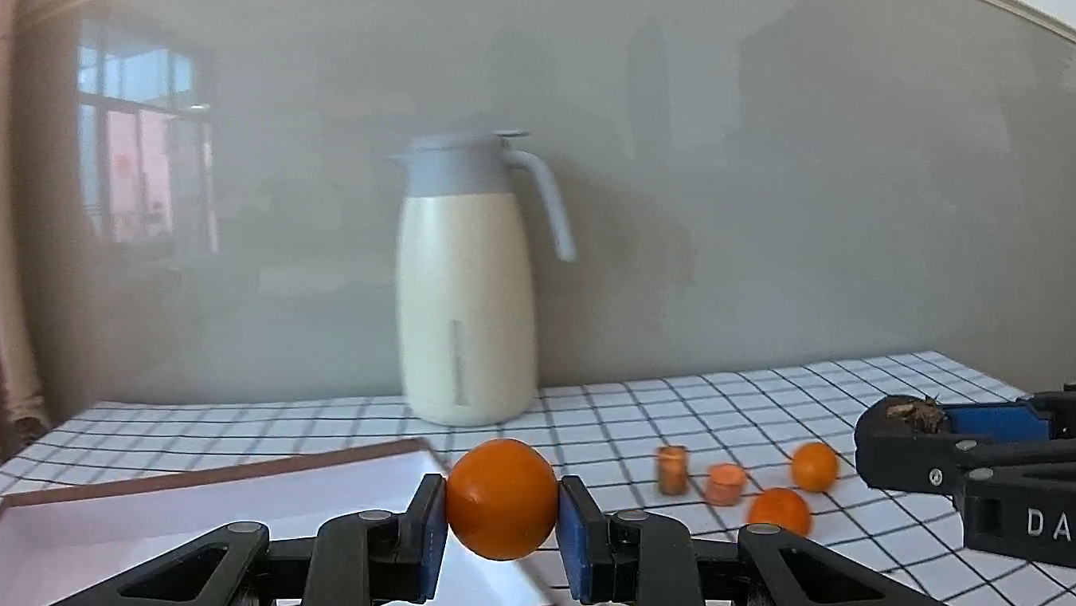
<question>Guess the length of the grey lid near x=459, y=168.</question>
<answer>approx. 94 mm</answer>
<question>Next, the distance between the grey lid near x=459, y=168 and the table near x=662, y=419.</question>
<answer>approx. 301 mm</answer>
